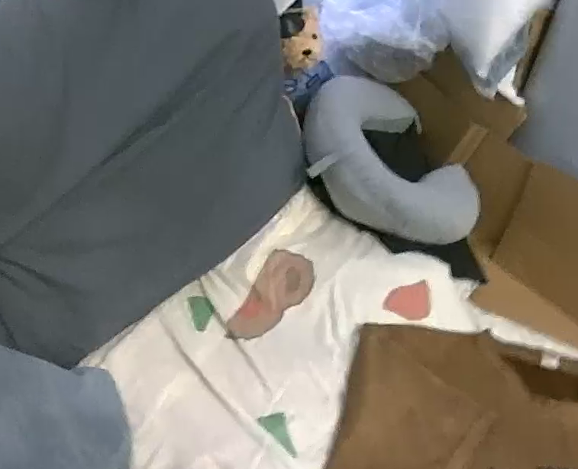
Depth reading at the point at (418, 463), in centimetres? Leave out the unit.
Answer: 56.7
Tell me: the point at (313, 63) or the point at (40, 226), which is nearer the camera?
Answer: point at (40, 226)
I'd like the distance from the camera to the point at (548, 381). (Unit: centimetres) Leave out the unit.
Answer: 68.9
